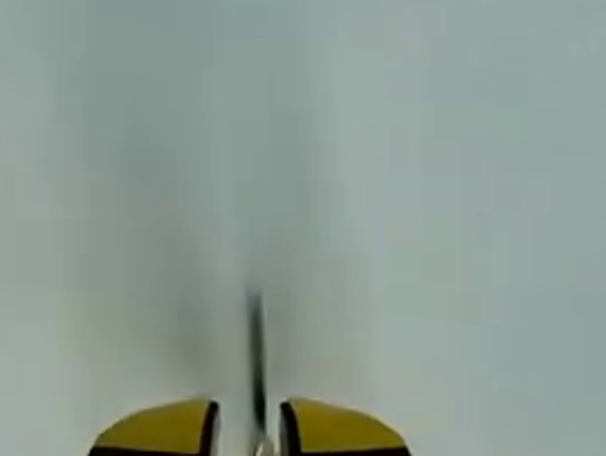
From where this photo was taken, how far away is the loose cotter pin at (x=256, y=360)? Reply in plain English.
In this image, the depth of the loose cotter pin at (x=256, y=360) is roughly 13.0 centimetres.

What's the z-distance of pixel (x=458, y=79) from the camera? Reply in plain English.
The distance from the camera to pixel (x=458, y=79) is 16.3 centimetres.

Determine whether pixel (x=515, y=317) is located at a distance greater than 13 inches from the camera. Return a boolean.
False

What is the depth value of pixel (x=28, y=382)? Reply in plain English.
Seen from the camera, pixel (x=28, y=382) lies at a depth of 11.8 centimetres.

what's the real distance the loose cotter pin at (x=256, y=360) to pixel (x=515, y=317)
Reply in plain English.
The straight-line distance between the loose cotter pin at (x=256, y=360) and pixel (x=515, y=317) is 8.5 centimetres.

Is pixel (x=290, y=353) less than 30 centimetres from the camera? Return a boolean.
True

